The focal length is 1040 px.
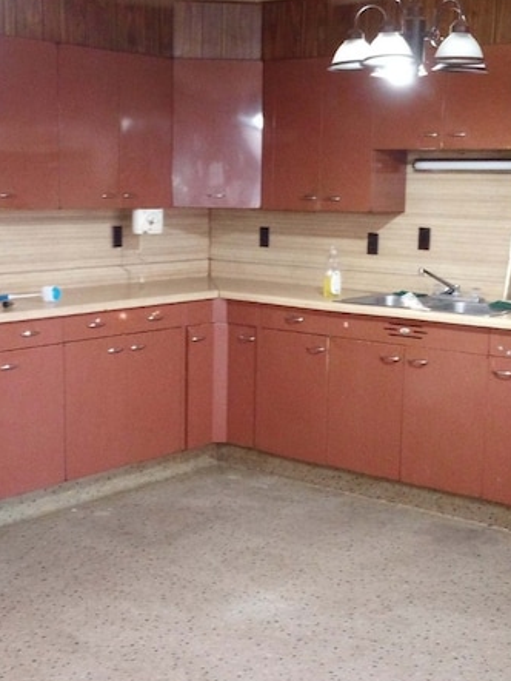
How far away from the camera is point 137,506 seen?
490cm

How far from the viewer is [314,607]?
3741 mm

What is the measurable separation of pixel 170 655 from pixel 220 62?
3.38 m

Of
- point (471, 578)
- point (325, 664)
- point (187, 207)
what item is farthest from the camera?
point (187, 207)

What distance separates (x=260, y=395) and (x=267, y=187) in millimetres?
1158

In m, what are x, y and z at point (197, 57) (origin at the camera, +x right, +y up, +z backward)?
(-0.31, 1.52, -5.61)

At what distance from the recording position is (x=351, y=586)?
395 centimetres

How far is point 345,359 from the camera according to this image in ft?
16.5

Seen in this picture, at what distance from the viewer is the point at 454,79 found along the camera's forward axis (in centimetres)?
490

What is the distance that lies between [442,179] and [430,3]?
0.86 metres

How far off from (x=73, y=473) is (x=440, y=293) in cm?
202

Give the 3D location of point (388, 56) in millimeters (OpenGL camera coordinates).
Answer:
(463, 987, -3629)

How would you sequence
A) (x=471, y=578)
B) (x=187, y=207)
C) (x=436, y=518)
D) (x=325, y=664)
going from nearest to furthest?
1. (x=325, y=664)
2. (x=471, y=578)
3. (x=436, y=518)
4. (x=187, y=207)

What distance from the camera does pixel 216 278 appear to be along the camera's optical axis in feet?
20.2

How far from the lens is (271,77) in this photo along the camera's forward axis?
5.60 metres

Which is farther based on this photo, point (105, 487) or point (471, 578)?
point (105, 487)

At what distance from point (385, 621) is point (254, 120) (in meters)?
3.00

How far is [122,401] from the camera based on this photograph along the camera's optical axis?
5040 millimetres

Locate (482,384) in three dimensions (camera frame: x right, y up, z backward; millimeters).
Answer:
(996, -193, -4565)

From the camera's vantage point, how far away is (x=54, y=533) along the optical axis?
14.7 ft

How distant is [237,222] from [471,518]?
93.0 inches

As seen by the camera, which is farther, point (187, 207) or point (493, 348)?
point (187, 207)
